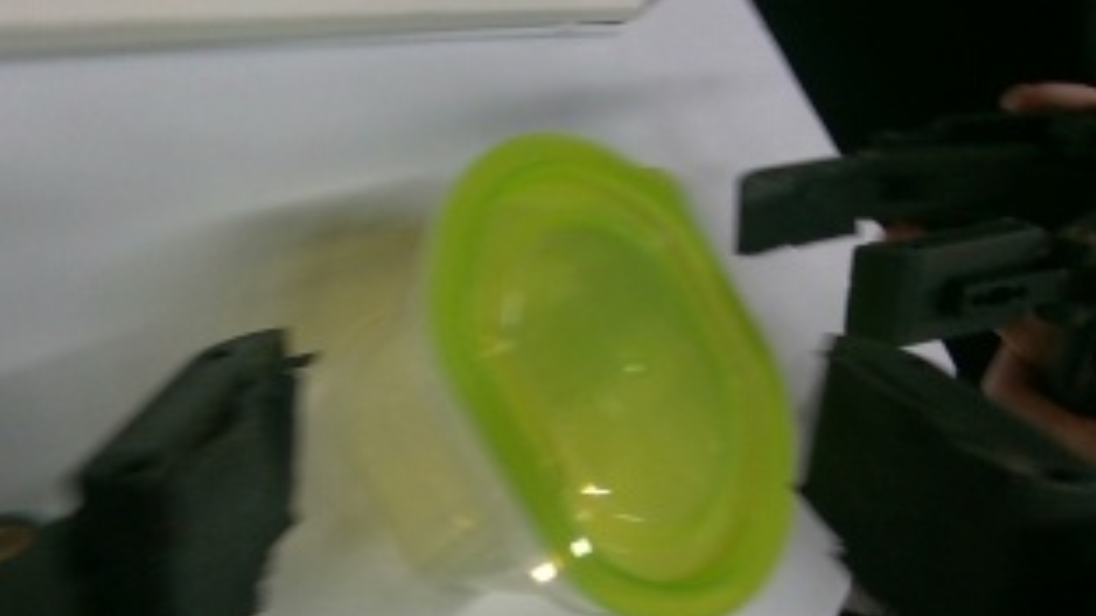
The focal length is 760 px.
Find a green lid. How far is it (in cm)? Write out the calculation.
Location: (611, 369)
Edge pixels: (504, 144), (722, 613)
Size in pixels = sqrt((722 - 504)^2 + (613 - 144)^2) = 517 px
Physical size: about 10.1 cm
Distance from the camera = focal length * physical size / size in pixels = 760 * 10.1 / 517 = 14.8 cm
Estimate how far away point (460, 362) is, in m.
0.122
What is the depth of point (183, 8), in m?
0.176
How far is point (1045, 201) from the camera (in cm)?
22.0
